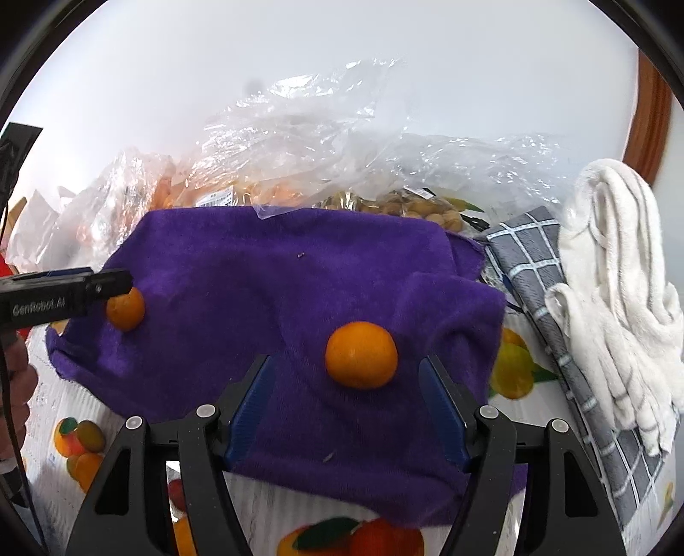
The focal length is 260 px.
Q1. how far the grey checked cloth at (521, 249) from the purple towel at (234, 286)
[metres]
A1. About 0.260 m.

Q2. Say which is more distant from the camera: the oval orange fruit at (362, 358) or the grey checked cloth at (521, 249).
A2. The grey checked cloth is further away.

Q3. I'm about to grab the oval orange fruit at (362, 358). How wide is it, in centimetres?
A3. I'd put it at 4.1 cm.

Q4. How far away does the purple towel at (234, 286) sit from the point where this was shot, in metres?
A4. It's 0.213 m away.

